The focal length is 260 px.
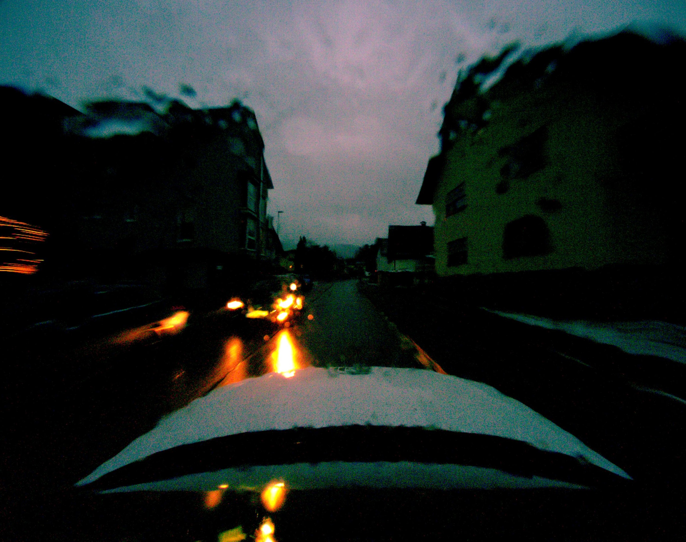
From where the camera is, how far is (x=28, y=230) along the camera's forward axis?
5486 mm

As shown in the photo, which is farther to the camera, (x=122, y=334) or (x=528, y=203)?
(x=528, y=203)

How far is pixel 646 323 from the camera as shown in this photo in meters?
4.97

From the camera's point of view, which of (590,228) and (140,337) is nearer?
(140,337)

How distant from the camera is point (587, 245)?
7130 mm

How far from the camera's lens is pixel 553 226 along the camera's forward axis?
26.7 ft

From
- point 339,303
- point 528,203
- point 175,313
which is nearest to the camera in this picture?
point 175,313

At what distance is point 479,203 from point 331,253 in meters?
56.1

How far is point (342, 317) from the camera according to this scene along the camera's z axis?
839cm

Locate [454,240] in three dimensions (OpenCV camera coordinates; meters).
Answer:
(5.83, -1.57, 14.01)

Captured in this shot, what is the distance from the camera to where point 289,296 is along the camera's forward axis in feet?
24.8

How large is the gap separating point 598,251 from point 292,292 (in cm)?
859

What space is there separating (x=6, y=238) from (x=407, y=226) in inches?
1615

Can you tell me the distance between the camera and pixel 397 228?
41.9 m

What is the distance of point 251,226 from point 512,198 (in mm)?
16854

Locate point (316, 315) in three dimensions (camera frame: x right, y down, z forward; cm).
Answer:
(-108, 158, 890)

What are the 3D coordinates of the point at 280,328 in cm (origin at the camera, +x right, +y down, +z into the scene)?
(-184, 159, 700)

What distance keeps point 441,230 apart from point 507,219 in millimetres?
5459

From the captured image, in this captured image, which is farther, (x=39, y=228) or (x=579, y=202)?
(x=579, y=202)

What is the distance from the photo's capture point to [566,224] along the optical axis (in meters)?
7.74

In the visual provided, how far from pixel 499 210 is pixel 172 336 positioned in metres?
11.7

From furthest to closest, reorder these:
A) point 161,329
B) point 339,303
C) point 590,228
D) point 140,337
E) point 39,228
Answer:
point 339,303 > point 590,228 > point 39,228 > point 161,329 > point 140,337

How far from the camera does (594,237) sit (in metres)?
6.94
